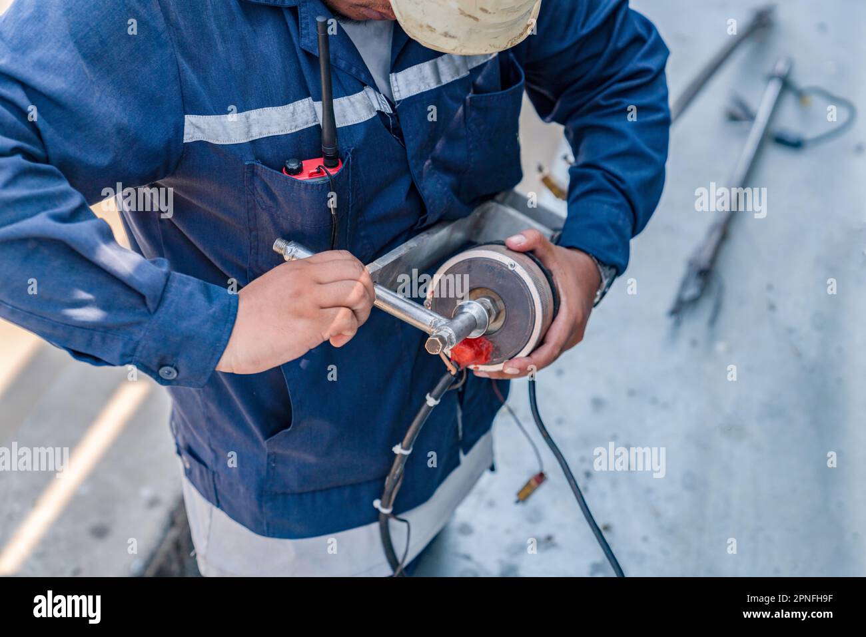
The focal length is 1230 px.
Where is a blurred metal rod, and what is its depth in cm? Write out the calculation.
Location: (736, 182)
Opposite edges: (679, 314), (788, 60)
Size in pixels = √((788 − 679)² + (314 − 60)²) = 276 px
True size ≈ 40.2 cm
Depth = focal length × true size ÷ size in pixels = 1230 × 40.2 ÷ 276 = 179.2 cm
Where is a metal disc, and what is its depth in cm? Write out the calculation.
Location: (505, 293)
Opposite edges: (450, 259), (543, 334)
Size in pixels = √((543 − 450)² + (334 − 259)²) = 119 px
True size ≈ 10.4 cm
Depth = focal length × true size ÷ size in pixels = 1230 × 10.4 ÷ 119 = 107.5 cm
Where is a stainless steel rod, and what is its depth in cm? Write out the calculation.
Location: (406, 308)
Opposite edges: (274, 242), (464, 337)
Size in pixels = √((464 − 274)² + (337 − 242)²) = 212 px
True size ≈ 17.2 cm
Depth = focal length × true size ÷ size in pixels = 1230 × 17.2 ÷ 212 = 99.8 cm
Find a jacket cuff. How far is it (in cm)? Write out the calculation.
Location: (187, 332)
Opposite edges: (160, 384), (211, 284)
Size in pixels = √((211 − 160)² + (384 − 284)²) = 112 px
True size ≈ 8.6 cm
Depth = focal length × true size ÷ size in pixels = 1230 × 8.6 ÷ 112 = 94.4 cm
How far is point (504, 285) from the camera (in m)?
1.061
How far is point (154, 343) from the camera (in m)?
0.928
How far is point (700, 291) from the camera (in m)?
1.732
